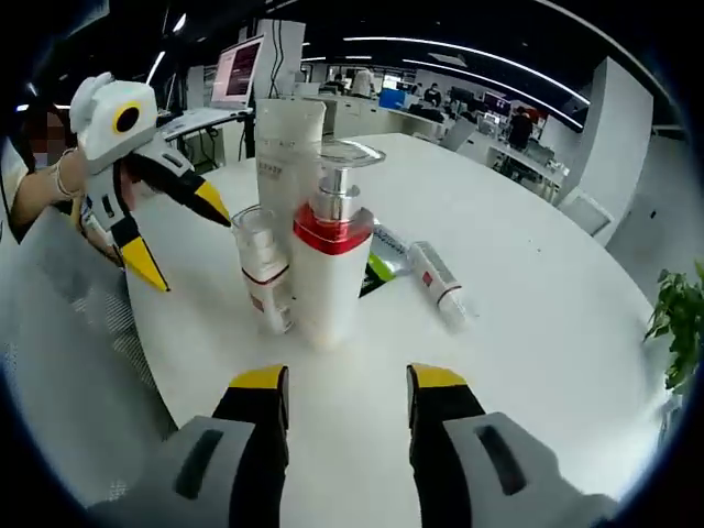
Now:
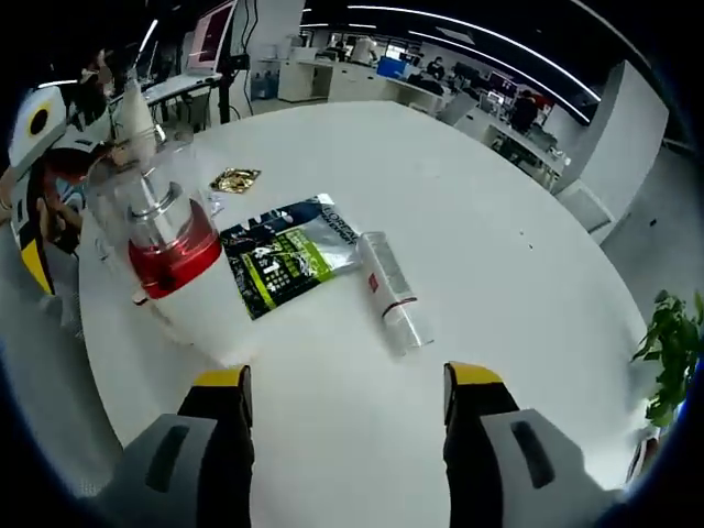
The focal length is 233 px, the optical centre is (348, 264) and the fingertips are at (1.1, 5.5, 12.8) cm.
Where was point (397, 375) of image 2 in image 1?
[453, 350]
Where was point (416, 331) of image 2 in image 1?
[466, 311]
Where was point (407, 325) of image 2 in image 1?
[457, 307]
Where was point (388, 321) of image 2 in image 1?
[442, 307]
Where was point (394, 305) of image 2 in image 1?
[446, 292]
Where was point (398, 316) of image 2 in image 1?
[450, 300]
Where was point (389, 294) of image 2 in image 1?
[441, 284]
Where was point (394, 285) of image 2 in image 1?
[444, 277]
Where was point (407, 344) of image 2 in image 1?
[459, 322]
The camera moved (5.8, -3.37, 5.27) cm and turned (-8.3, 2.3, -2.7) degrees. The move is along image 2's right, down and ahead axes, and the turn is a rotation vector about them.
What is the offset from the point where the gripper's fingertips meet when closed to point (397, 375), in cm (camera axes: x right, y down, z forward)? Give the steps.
In image 1: (453, 350)
Lens distortion: noticeable, but triangulation still works here
Without the rotation = (453, 350) rotated by (8.3, -2.3, 2.7) degrees = (435, 317)
Shift in y = 317 - 375 = -58 px
Pixels from centre = 317 - 264 = 53 px
Depth = (focal length * move down - pixels from centre * move ahead) / shift = (233 * (-3.37) - 53 * 5.27) / (-58) = (-785.21 - 279.31) / (-58) = -1064.52 / (-58) = 18.4 cm
Right of the camera ~ 4.3 cm
Down from the camera ~ 9.8 cm
From the fingertips = (right, down, depth) - fingertips = (4.3, 9.8, 18.4) - (1.1, 5.5, 12.8) = (3.2, 4.3, 5.6) cm
Between the fingers? no
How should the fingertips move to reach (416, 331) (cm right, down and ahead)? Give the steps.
In image 1: (466, 311)
Lens distortion: noticeable, but triangulation still works here
Without the rotation = (466, 311) rotated by (8.3, -2.3, 2.7) degrees = (451, 281)
Shift in y = 281 - 331 = -50 px
Pixels from centre = 281 - 264 = 17 px
Depth = (focal length * move down - pixels from centre * move ahead) / shift = (233 * (-3.37) - 17 * 5.27) / (-50) = (-785.21 - 89.59) / (-50) = -874.8 / (-50) = 17.5 cm
Right of the camera ~ 5.4 cm
Down from the camera ~ 5.4 cm
From the fingertips = (right, down, depth) - fingertips = (5.4, 5.4, 17.5) - (1.1, 5.5, 12.8) = (4.3, -0.1, 4.7) cm
Between the fingers? no
